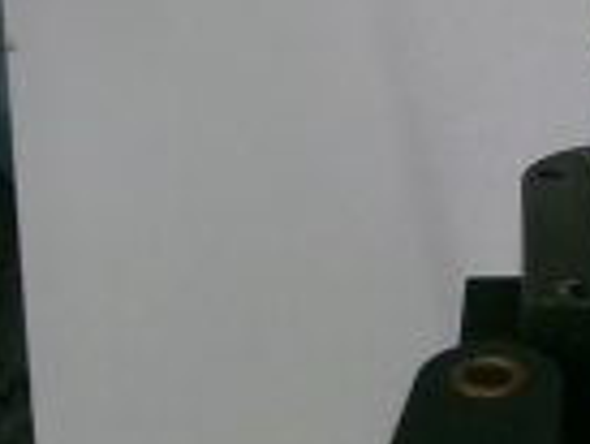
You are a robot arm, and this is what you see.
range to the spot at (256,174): 230 mm
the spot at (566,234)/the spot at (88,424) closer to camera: the spot at (566,234)
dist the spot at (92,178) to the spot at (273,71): 51 mm
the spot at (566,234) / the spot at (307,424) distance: 132 mm
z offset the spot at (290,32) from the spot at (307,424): 39 mm
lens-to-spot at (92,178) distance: 247 mm
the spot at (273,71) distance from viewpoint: 240 mm
